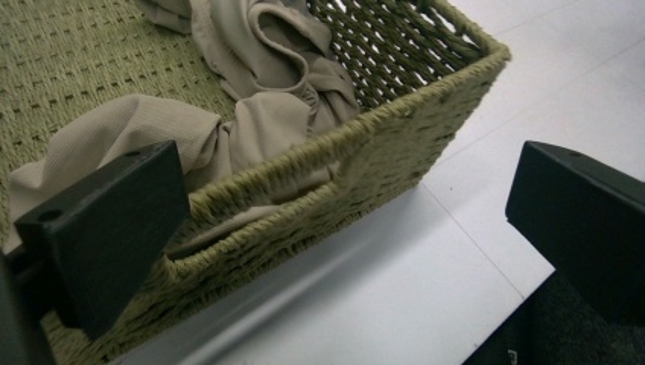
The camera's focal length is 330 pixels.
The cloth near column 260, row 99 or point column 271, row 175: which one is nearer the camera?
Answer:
Point column 271, row 175 is closer.
